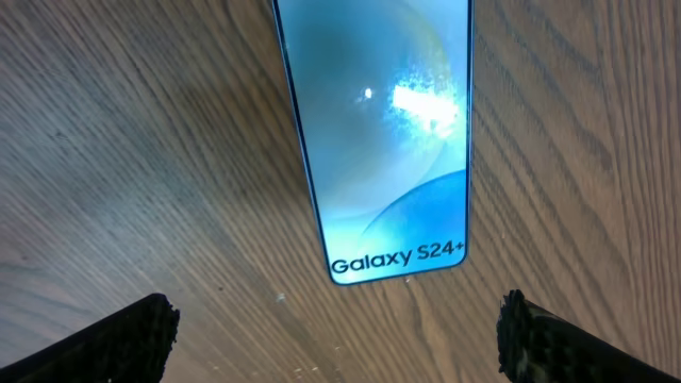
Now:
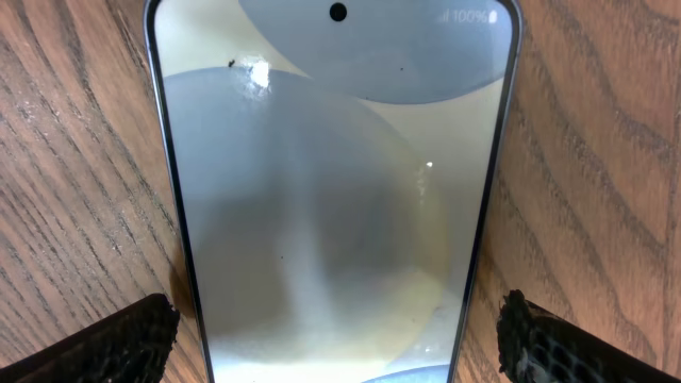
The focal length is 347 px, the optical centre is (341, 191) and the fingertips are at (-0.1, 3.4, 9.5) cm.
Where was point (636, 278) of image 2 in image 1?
[584, 95]
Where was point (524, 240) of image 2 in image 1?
[501, 76]
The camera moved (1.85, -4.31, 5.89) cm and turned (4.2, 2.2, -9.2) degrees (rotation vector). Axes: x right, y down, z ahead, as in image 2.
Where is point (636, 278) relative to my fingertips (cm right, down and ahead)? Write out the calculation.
Same point in image 1: (584, 95)
Lens distortion: small
With the camera's turn undone = (584, 95) rotated by (-4.2, -2.2, 9.2) degrees = (571, 161)
Shift in y = 161 − 278 = -117 px
Pixels from centre = 161 − 191 = -30 px
Depth = (focal length × move down − pixels from centre × move ahead) / shift = (347 × (-4.31) − (-30) × 5.89) / (-117) = (-1495.57 − (-176.7)) / (-117) = -1318.87 / (-117) = 11.3 cm
Right of the camera ≈ 9.8 cm
Down from the camera ≈ 2.8 cm
Offset = (right, down, depth) − fingertips = (9.8, 2.8, 11.3) − (-0.1, 3.4, 9.5) = (9.9, -0.6, 1.8) cm
Would the fingertips close on that exact spot? no
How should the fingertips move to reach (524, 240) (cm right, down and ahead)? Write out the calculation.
Same point in image 1: (501, 76)
Lens distortion: small
With the camera's turn undone = (501, 76) rotated by (-4.2, -2.2, 9.2) degrees = (496, 130)
Shift in y = 130 − 240 = -110 px
Pixels from centre = 130 − 191 = -61 px
Depth = (focal length × move down − pixels from centre × move ahead) / shift = (347 × (-4.31) − (-61) × 5.89) / (-110) = (-1495.57 − (-359.29)) / (-110) = -1136.28 / (-110) = 10.3 cm
Right of the camera = (x − centre x) × depth / focal length = (524 − 341) × 10.3 / 347 = 5.4 cm
Down from the camera = (y − centre y) × depth / focal length = (240 − 191) × 10.3 / 347 = 1.5 cm
Offset = (right, down, depth) − fingertips = (5.4, 1.5, 10.3) − (-0.1, 3.4, 9.5) = (5.5, -1.9, 0.8) cm
Would the fingertips close on that exact spot? no
